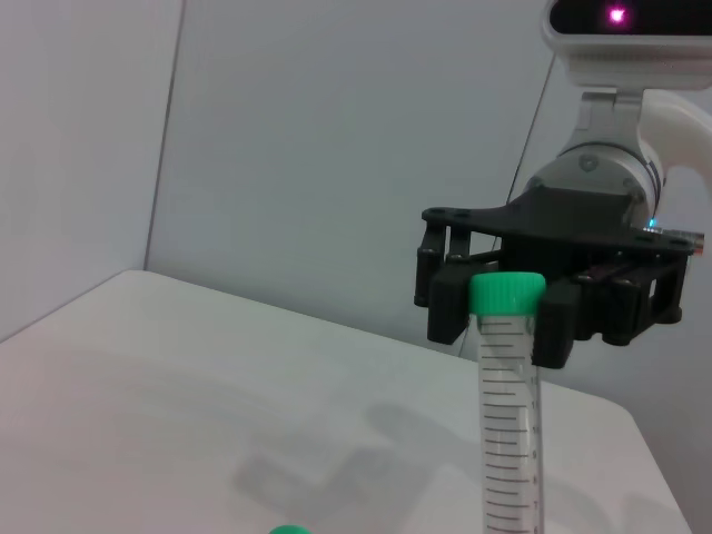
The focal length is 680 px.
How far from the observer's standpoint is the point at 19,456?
43.2 cm

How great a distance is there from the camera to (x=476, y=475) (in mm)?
542

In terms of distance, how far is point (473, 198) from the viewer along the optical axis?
28.26 inches

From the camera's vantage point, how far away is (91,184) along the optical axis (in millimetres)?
627

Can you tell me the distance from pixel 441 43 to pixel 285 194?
0.23 m

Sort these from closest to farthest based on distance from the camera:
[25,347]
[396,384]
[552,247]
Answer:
[552,247], [25,347], [396,384]

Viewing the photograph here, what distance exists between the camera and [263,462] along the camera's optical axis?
1.611 feet

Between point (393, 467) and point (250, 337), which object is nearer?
point (393, 467)

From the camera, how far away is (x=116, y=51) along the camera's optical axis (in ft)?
1.98

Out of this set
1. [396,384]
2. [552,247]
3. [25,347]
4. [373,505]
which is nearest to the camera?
[552,247]

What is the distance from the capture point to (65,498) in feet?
1.33

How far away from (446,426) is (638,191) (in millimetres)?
340

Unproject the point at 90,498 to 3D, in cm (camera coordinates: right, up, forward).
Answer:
(-15.5, -13.8, 41.2)

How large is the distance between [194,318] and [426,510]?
0.32 metres

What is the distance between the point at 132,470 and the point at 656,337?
1.807ft

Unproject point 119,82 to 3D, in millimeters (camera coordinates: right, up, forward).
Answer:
(-209, 173, 627)

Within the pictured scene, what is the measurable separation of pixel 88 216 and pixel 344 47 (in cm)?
30.4

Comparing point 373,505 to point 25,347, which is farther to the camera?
point 25,347

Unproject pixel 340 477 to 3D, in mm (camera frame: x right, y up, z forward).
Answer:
(-5, -151, 495)

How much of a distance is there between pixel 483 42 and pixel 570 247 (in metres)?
0.46

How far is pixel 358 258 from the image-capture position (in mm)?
758

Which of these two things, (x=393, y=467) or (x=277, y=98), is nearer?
(x=393, y=467)

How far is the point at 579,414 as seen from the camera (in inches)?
27.61
